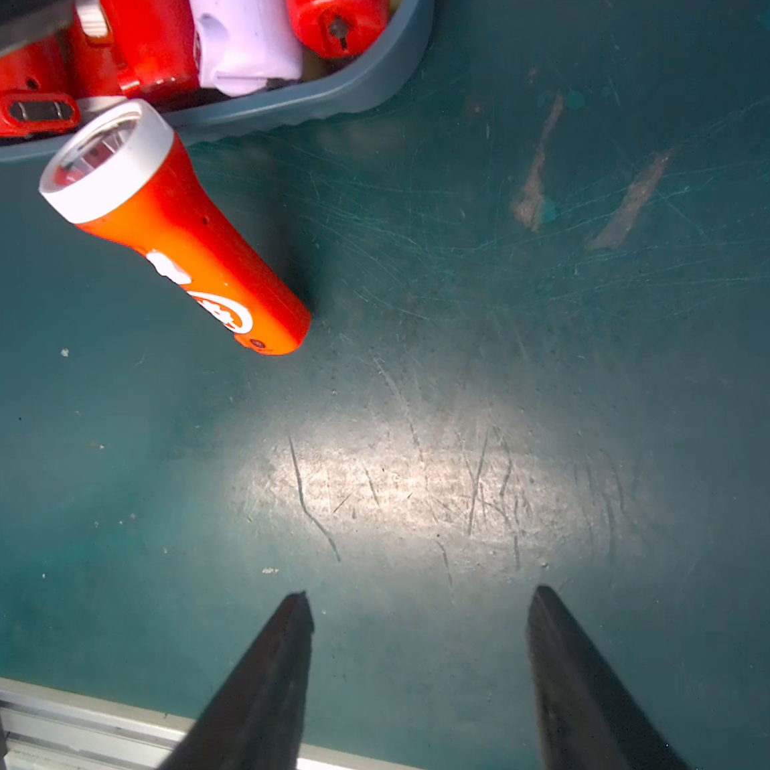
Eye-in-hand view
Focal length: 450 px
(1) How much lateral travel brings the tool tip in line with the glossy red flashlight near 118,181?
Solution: left 10.2 centimeters
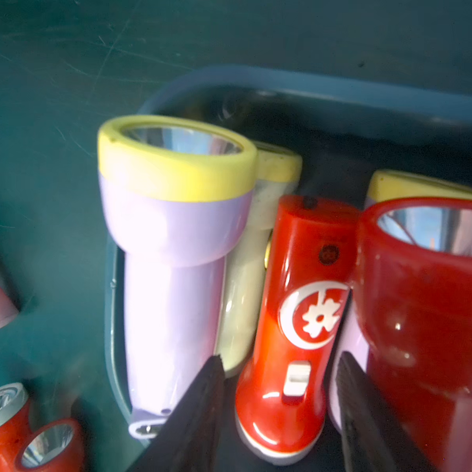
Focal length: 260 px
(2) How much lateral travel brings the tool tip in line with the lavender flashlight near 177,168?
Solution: left 3.1 centimeters
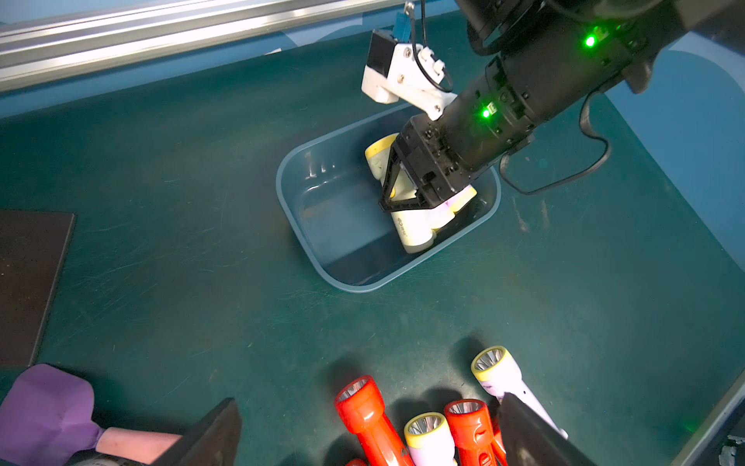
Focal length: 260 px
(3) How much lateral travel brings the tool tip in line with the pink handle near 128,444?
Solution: left 20.1 centimeters
